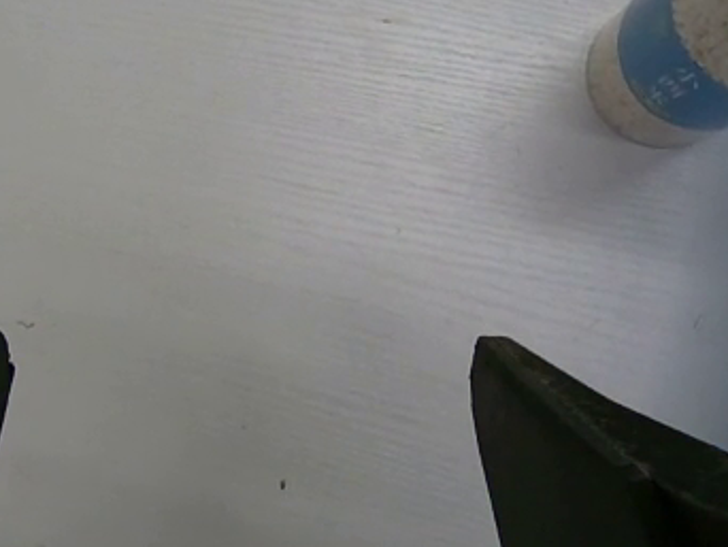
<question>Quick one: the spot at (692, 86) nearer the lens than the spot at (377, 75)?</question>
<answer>yes</answer>
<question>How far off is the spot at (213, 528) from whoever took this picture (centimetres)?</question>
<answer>roughly 34.1 cm</answer>
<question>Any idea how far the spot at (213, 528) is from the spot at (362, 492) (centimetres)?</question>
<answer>roughly 6.3 cm</answer>
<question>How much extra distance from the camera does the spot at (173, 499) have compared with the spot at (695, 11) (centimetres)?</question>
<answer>roughly 9.9 cm</answer>
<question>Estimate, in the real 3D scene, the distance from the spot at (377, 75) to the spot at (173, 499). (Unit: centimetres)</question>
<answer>roughly 19.4 cm</answer>
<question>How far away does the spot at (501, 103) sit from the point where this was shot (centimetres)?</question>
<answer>roughly 34.5 cm</answer>
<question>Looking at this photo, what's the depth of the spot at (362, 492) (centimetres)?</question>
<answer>roughly 34.2 cm</answer>
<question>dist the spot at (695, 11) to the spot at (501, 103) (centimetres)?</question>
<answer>roughly 10.9 cm</answer>
